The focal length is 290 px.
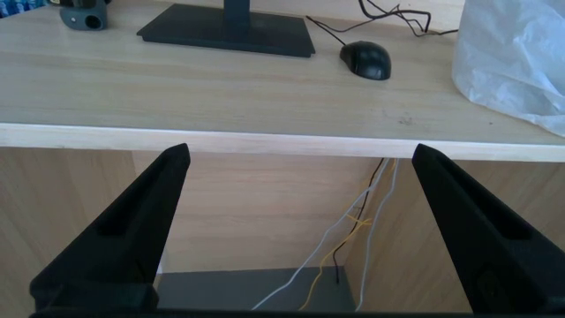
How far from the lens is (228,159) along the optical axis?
76.6cm

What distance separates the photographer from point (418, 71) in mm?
385

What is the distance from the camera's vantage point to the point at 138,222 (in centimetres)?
8.0

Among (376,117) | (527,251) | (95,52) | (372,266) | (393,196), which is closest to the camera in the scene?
(527,251)

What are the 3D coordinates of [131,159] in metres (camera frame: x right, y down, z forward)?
(-0.371, -0.013, 0.710)

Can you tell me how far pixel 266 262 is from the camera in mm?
1076

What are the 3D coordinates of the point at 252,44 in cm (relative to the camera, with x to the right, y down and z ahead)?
(-3.7, -15.5, 36.8)

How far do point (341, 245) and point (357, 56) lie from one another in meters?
0.835

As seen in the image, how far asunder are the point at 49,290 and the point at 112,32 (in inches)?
16.13

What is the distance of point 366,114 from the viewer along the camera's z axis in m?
0.264

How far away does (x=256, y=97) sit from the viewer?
26.9cm

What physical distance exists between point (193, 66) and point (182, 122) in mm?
122

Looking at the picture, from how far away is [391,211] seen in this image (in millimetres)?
829

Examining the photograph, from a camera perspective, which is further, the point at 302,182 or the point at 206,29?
the point at 302,182

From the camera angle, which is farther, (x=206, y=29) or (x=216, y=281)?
(x=216, y=281)

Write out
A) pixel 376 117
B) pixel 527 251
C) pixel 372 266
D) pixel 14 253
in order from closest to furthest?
pixel 527 251 < pixel 376 117 < pixel 14 253 < pixel 372 266

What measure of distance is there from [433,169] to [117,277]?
111 millimetres

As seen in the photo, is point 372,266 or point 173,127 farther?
point 372,266

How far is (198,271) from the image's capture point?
106.4 cm

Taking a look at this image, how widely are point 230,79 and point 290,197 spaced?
2.045 feet

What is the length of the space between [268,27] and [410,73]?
21.6 cm

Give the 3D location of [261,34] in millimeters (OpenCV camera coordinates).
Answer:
(-26, -185, 404)

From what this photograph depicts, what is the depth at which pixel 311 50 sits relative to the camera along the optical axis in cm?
37.5
